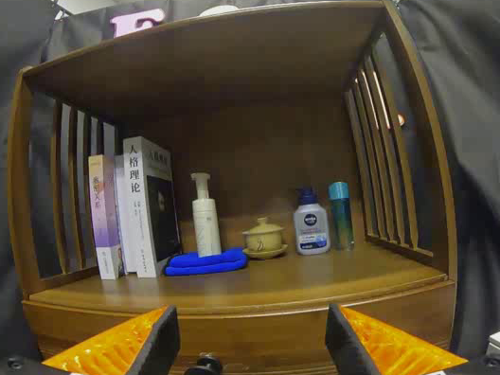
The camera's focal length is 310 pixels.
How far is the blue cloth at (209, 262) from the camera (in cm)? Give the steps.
True size ≈ 13.3 cm
Opposite edges: (166, 267), (246, 258)
Size in pixels = √((246 - 166)² + (267 - 258)²) = 81 px
Distance = focal length · true size / size in pixels = 310 · 13.3 / 81 = 50.9 cm
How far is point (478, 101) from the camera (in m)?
0.854
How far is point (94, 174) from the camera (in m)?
0.469
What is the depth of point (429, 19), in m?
1.064
